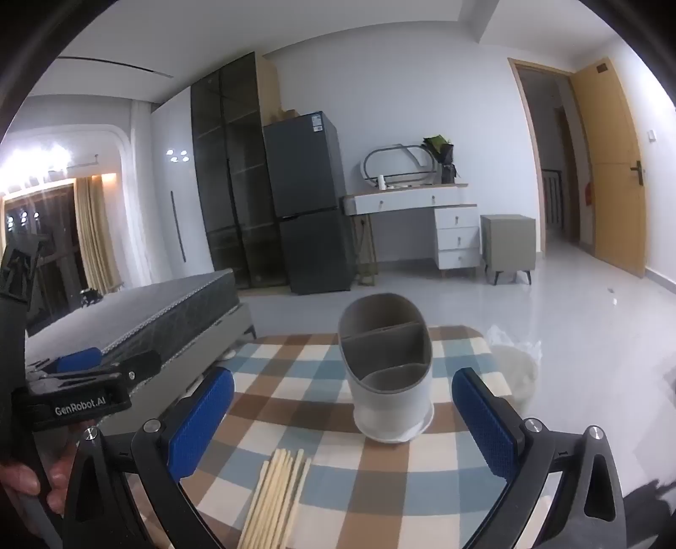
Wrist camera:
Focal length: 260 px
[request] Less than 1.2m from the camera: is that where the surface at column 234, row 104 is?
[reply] No
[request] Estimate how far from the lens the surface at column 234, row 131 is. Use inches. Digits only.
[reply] 70.3
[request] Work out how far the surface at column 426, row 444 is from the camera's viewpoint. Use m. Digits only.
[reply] 0.292
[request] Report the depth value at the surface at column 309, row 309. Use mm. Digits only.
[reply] 1787
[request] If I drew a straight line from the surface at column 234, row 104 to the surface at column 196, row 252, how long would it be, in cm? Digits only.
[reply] 146.9
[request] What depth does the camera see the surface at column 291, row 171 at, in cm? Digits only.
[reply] 173.2
